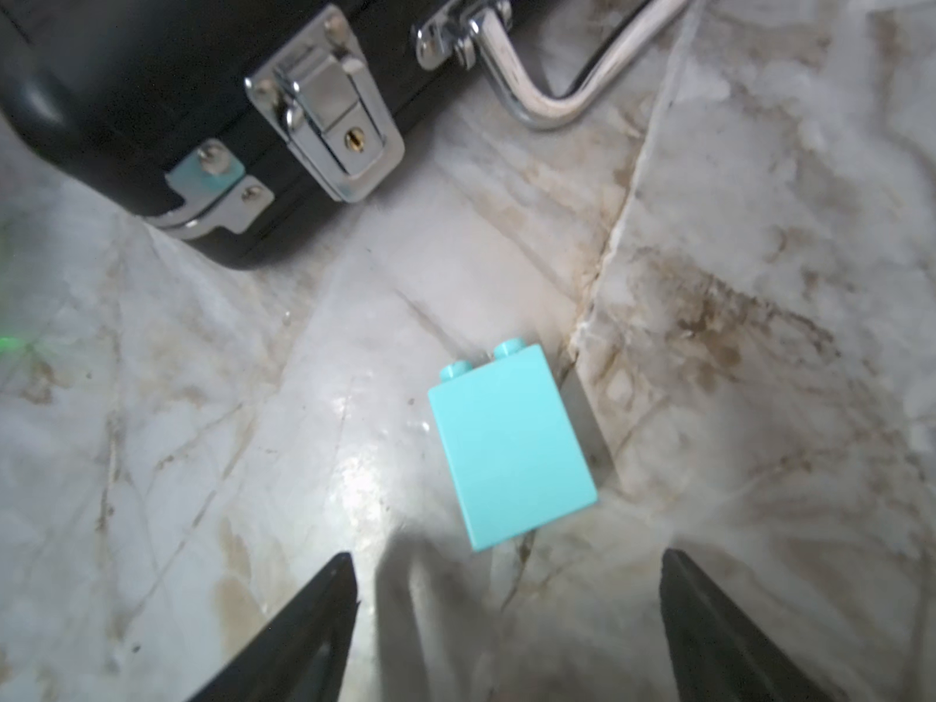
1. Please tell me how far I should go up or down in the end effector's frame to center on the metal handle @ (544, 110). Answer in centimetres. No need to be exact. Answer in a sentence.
You'd move 9 centimetres up.
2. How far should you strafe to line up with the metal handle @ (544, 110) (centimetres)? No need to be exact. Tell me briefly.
1 centimetre right, more or less.
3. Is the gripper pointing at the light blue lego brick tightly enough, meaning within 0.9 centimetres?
Nope
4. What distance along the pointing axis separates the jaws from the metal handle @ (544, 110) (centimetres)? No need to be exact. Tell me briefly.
8 centimetres from the fingertips.
